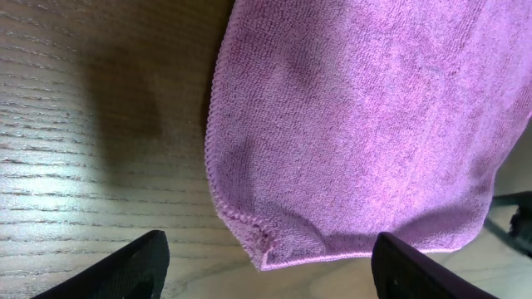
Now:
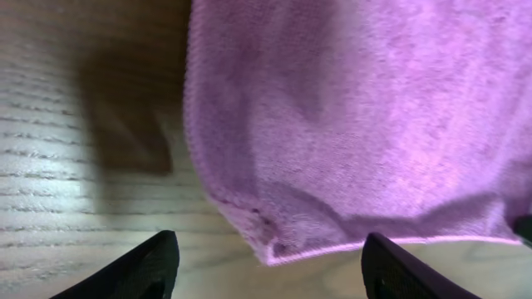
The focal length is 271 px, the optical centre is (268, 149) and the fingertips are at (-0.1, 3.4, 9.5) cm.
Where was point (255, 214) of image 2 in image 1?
[256, 228]
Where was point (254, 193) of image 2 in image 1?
[252, 211]
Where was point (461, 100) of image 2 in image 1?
[424, 136]
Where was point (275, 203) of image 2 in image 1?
[269, 219]
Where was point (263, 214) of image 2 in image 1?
[262, 229]
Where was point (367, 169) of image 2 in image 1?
[346, 191]
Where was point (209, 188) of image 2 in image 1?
[221, 207]
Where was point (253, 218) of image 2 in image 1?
[254, 231]
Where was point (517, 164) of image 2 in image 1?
[474, 188]
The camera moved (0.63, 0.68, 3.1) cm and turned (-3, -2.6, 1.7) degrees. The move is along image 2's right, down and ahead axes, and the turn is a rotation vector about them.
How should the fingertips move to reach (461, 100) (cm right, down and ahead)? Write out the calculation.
Same point in image 1: (424, 136)
Lens distortion: small
Corrected for the turn = (424, 136) rotated by (3, 2.6, -1.7) degrees = (441, 116)
Shift in x = 441 − 461 = -20 px
Pixels from centre = 441 − 268 = 173 px
Depth = (focal length × move right − pixels from centre × move ahead) / shift = (271 × 0.63 − 173 × 3.1) / (-20) = (170.73 − 536.3) / (-20) = -365.57 / (-20) = 18.3 cm
Right of the camera ≈ 13.3 cm
Down from the camera ≈ -3.3 cm
Offset = (right, down, depth) − fingertips = (13.3, -3.3, 18.3) − (-0.1, 3.4, 9.5) = (13.4, -6.7, 8.8) cm
Would the fingertips close on that exact spot? no
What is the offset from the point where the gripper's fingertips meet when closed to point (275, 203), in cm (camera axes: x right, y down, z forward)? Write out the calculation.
Same point in image 1: (269, 219)
Lens distortion: small
Corrected for the turn = (269, 219) rotated by (3, 2.6, -1.7) degrees = (283, 204)
Shift in x = 283 − 275 = 8 px, too small to triangulate
Depth by eye ≈ 13.5 cm
Right of the camera = (x − centre x) × depth / focal length = (275 − 268) × 13.5 / 271 = 0.3 cm
Down from the camera = (y − centre y) × depth / focal length = (203 − 149) × 13.5 / 271 = 2.7 cm
Offset = (right, down, depth) − fingertips = (0.3, 2.7, 13.5) − (-0.1, 3.4, 9.5) = (0.4, -0.7, 4.0) cm
Would the fingertips close on that exact spot? no
